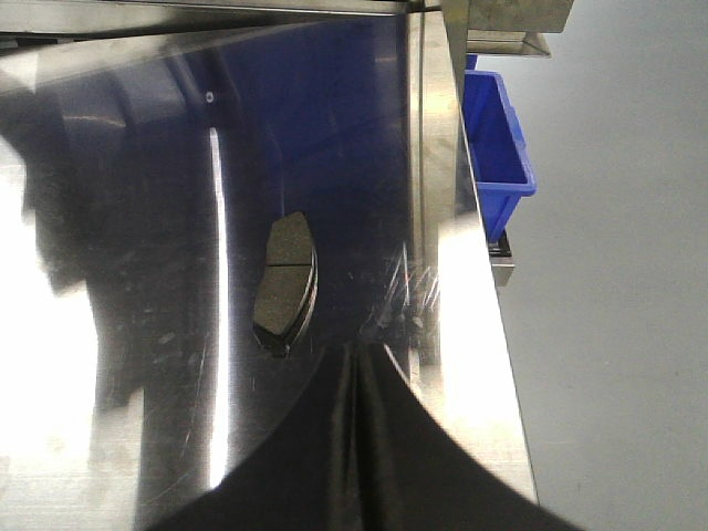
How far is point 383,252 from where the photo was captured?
1.258 ft

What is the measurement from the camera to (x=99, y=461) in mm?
304

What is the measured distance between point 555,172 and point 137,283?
1137 millimetres

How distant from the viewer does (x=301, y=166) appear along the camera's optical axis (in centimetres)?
44.5

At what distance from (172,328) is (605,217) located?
1.080 meters

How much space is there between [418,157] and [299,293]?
160 mm

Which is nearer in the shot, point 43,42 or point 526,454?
point 526,454

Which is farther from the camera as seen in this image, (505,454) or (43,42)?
(43,42)

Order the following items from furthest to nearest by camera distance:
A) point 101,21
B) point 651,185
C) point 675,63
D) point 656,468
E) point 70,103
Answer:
point 675,63 > point 651,185 > point 656,468 > point 101,21 > point 70,103

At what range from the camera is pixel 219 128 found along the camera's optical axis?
485 millimetres

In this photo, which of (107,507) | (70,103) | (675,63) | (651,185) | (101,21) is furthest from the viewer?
(675,63)

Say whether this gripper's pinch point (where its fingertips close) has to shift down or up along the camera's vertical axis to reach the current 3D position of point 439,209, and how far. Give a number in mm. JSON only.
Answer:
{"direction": "up", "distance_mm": 58}

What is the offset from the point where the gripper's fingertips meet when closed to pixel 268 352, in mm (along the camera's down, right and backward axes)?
(36, -53, -220)

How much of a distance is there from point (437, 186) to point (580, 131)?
1131 millimetres

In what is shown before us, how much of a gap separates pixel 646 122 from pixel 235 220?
1.395 meters

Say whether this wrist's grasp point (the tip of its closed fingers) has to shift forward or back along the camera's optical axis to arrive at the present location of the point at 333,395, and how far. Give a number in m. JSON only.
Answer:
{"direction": "back", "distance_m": 0.028}

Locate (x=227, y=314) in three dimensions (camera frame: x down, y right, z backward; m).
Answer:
(0.044, -0.082, -0.360)

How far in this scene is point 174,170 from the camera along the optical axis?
45.3 centimetres

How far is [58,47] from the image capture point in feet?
1.943

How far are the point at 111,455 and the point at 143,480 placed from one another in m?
0.025

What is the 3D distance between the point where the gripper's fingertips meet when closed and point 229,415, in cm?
21.9

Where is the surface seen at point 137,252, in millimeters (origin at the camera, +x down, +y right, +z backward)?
(4, -156, -399)

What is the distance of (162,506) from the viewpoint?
288mm

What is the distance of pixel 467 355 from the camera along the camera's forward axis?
0.329m

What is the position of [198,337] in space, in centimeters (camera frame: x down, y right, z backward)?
(5.8, -9.8, -35.0)

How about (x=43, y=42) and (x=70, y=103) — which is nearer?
(x=70, y=103)

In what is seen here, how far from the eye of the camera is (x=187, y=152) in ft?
1.533
